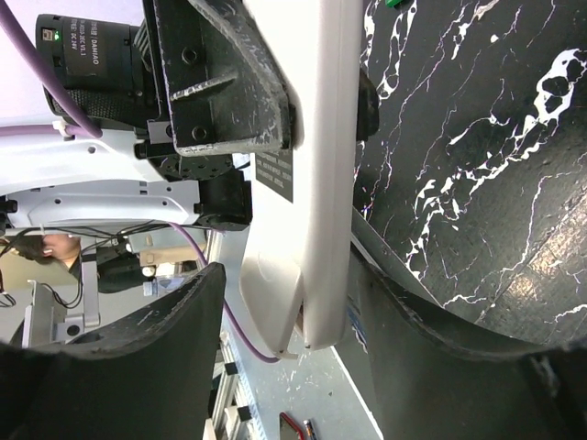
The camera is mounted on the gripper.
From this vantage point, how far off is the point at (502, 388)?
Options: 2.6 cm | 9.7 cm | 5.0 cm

5.0 cm

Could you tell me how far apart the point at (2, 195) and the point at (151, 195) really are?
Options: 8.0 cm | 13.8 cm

13.8 cm

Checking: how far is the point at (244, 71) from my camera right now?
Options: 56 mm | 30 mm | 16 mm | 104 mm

104 mm

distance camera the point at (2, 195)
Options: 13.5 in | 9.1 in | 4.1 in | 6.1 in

13.5 in

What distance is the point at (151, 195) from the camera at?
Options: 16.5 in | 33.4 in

16.5 in

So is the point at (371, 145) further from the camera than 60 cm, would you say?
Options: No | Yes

No

